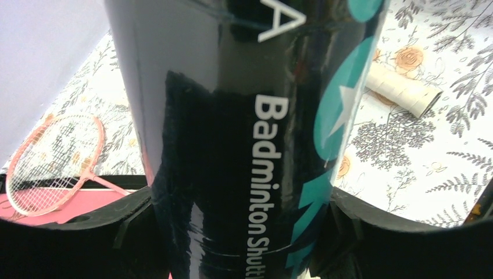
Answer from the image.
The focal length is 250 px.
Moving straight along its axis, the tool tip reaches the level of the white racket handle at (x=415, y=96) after 107 millimeters.
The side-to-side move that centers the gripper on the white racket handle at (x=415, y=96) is 165 millimeters right.
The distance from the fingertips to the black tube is 103 millimeters.
